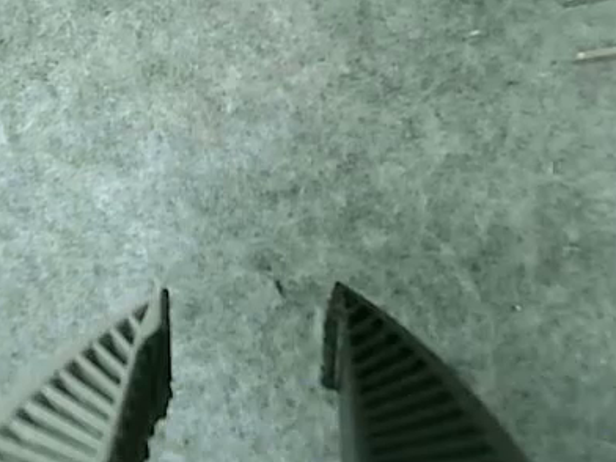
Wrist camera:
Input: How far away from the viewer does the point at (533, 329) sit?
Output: about 15.1 cm
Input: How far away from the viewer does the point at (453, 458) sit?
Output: about 8.9 cm
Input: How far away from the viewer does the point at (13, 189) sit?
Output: about 16.0 cm
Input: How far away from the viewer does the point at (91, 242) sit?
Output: about 15.8 cm
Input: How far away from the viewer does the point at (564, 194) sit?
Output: about 15.4 cm
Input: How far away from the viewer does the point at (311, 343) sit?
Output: about 15.3 cm
